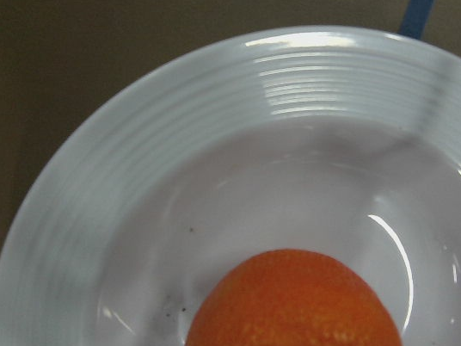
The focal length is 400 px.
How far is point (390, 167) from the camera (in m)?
0.148
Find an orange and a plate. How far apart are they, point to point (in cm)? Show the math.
Orange: pixel (289, 302), depth ≈ 11.6 cm
Plate: pixel (364, 147), depth ≈ 14.3 cm
Offset across the image ≈ 5.4 cm
Depth offset = 14.3 - 11.6 = 2.7 cm
Total distance = √(offset across the image² + depth offset²) = √(5.4² + 2.7²) = 6.0 cm
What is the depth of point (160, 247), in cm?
15.0
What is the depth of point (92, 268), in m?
0.132
